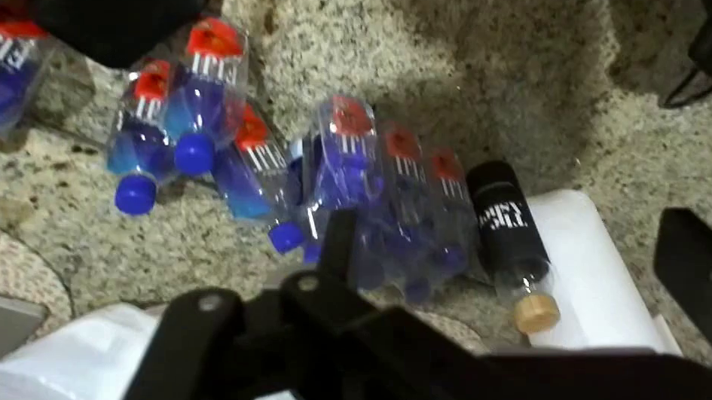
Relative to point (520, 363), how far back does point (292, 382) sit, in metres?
0.026 metres.
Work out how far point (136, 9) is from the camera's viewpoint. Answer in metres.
0.480 metres.
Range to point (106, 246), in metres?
0.608 metres.
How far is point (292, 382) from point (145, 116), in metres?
0.444 metres.
